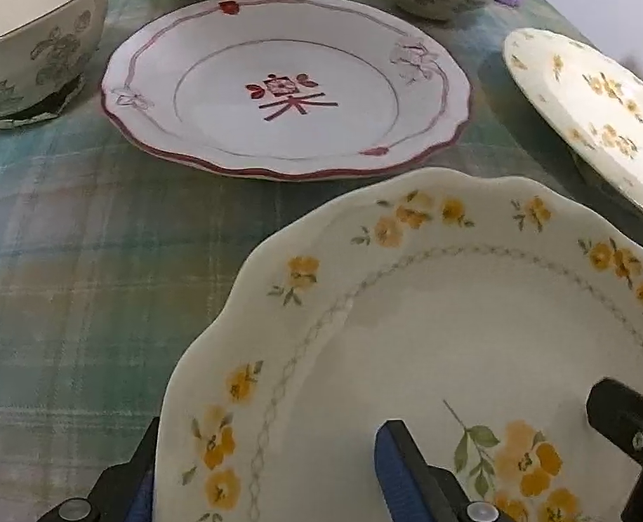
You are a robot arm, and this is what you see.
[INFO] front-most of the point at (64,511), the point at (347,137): the point at (64,511)
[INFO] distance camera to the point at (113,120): 6 in
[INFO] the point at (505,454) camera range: 5 in
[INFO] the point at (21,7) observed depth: 7 in
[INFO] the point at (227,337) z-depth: 4 in
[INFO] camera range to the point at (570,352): 6 in
